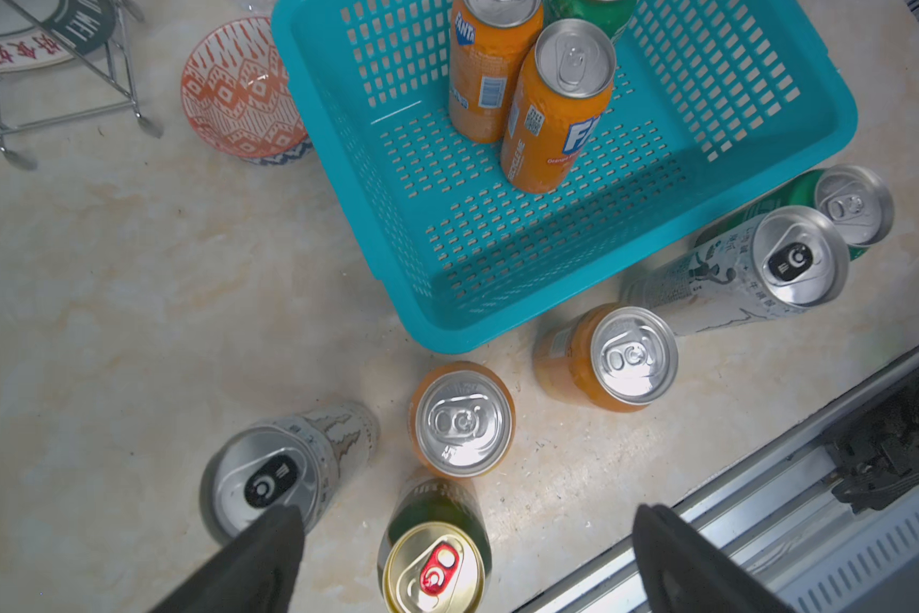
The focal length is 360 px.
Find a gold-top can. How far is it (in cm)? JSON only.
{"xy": [436, 551], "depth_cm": 18.3}
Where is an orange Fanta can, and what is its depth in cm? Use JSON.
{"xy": [564, 87], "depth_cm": 23.0}
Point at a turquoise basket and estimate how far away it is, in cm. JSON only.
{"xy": [730, 109], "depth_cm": 30.8}
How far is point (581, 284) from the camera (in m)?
0.222
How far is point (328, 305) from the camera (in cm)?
31.6
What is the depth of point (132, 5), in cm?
33.7
